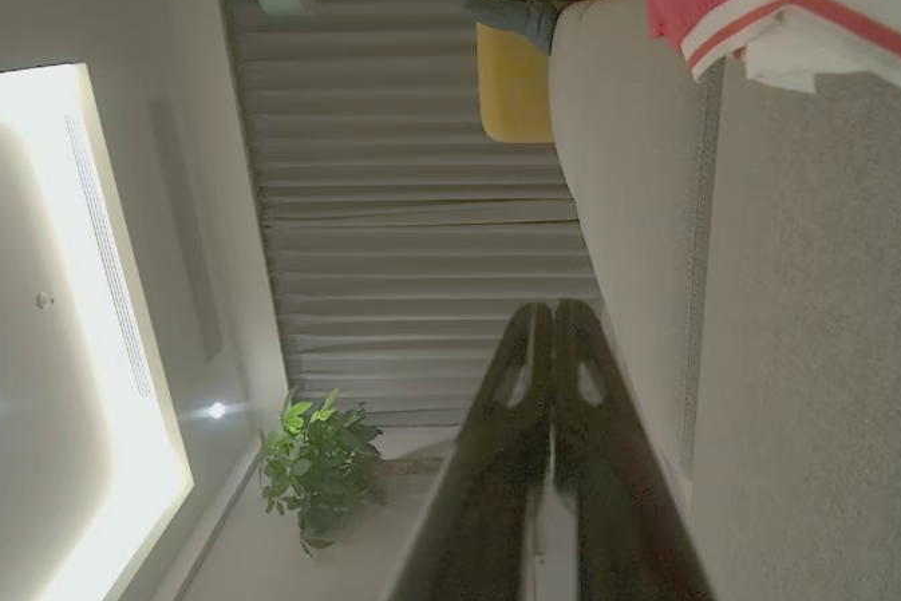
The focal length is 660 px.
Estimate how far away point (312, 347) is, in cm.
420.8
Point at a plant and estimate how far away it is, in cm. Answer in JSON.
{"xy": [319, 463], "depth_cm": 344.1}
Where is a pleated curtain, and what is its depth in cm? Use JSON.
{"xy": [413, 244], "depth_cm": 396.5}
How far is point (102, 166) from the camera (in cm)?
288.3
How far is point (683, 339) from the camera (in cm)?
68.1
